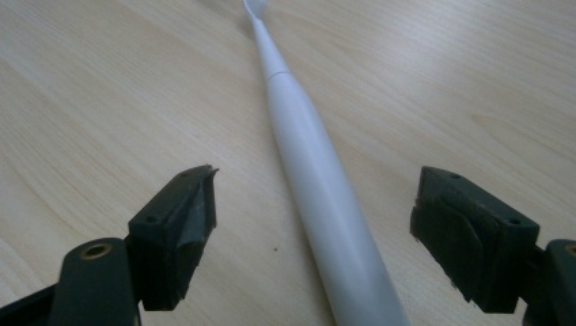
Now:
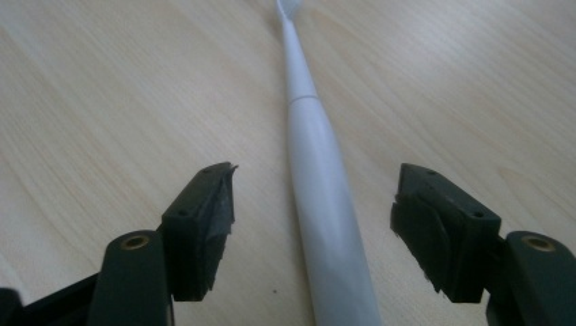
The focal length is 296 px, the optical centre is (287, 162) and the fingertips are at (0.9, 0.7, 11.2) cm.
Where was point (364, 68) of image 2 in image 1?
[341, 56]
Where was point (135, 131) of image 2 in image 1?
[130, 128]
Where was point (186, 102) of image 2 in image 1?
[174, 99]
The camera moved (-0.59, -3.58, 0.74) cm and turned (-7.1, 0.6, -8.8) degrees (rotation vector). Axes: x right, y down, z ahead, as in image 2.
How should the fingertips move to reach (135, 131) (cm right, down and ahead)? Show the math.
Match in image 1: (130, 128)
Lens distortion: small
With the camera's turn undone = (130, 128) rotated by (7.1, -0.6, 8.8) degrees = (132, 65)
Disparity in y = 65 - 131 = -66 px
Pixels from centre = 65 - 162 = -97 px
Depth = (focal length * move down - pixels from centre * move ahead) / disparity = (296 * (-3.58) - (-97) * 0.74) / (-66) = (-1059.68 - (-71.78)) / (-66) = -987.9 / (-66) = 15.0 cm
Right of the camera = (x - centre x) * depth / focal length = (135 - 287) * 15.0 / 296 = -7.7 cm
Down from the camera = (y - centre y) * depth / focal length = (131 - 162) * 15.0 / 296 = -1.6 cm
From the fingertips = (right, down, depth) - fingertips = (-7.7, -1.6, 15.0) - (0.9, 0.7, 11.2) = (-8.6, -2.3, 3.8) cm
Between the fingers? no
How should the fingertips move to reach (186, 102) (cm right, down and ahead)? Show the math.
Match in image 1: (174, 99)
Lens distortion: small
With the camera's turn undone = (174, 99) rotated by (7.1, -0.6, 8.8) degrees = (180, 41)
Disparity in y = 41 - 102 = -61 px
Pixels from centre = 41 - 162 = -121 px
Depth = (focal length * move down - pixels from centre * move ahead) / disparity = (296 * (-3.58) - (-121) * 0.74) / (-61) = (-1059.68 - (-89.54)) / (-61) = -970.14 / (-61) = 15.9 cm
Right of the camera = (x - centre x) * depth / focal length = (186 - 287) * 15.9 / 296 = -5.4 cm
Down from the camera = (y - centre y) * depth / focal length = (102 - 162) * 15.9 / 296 = -3.2 cm
From the fingertips = (right, down, depth) - fingertips = (-5.4, -3.2, 15.9) - (0.9, 0.7, 11.2) = (-6.3, -3.9, 4.7) cm
Between the fingers? no
